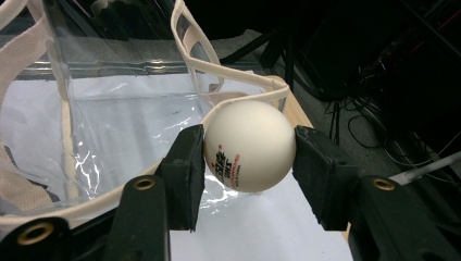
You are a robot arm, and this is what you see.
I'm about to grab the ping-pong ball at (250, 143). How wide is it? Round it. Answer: 4 centimeters.
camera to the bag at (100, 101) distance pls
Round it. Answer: 36 centimeters.
